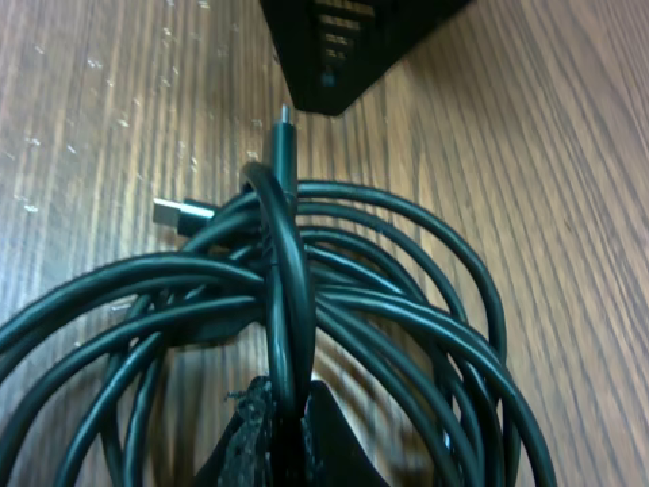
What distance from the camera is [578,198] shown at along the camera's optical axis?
0.191m

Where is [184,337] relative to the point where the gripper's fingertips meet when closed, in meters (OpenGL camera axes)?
(-0.034, 0.008, -0.025)

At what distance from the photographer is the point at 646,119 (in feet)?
0.731

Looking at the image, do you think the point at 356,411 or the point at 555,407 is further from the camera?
the point at 555,407

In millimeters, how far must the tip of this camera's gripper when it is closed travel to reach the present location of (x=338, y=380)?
43

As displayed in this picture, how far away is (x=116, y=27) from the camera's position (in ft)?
0.491

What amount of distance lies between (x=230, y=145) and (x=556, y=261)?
13.3 centimetres

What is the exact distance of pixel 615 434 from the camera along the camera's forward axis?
0.528 ft

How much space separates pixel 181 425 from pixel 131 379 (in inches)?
0.85

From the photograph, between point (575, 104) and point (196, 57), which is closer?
point (196, 57)

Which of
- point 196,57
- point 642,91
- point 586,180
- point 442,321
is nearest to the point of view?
point 442,321

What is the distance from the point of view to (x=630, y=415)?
0.165m

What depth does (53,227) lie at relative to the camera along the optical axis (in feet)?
0.405

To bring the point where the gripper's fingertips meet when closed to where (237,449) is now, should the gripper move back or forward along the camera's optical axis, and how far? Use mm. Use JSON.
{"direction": "back", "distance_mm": 33}

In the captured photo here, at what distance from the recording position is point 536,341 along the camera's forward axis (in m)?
0.163

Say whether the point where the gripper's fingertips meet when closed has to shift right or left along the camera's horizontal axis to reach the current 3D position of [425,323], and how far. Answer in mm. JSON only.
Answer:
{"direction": "right", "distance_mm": 31}

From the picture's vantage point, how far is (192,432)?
119 millimetres

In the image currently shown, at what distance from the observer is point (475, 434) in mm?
124

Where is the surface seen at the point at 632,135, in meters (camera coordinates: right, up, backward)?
(0.146, 0.051, -0.215)

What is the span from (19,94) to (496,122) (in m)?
0.180

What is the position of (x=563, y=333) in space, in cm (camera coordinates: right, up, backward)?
(8.8, -3.3, -16.7)

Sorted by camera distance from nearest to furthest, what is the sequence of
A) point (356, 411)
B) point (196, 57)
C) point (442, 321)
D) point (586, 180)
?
point (442, 321) < point (356, 411) < point (196, 57) < point (586, 180)

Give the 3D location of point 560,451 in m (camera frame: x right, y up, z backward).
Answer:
(0.080, -0.070, -0.152)

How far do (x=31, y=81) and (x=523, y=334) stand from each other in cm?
18.8

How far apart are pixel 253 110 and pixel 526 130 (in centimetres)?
11.9

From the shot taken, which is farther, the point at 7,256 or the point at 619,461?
the point at 619,461
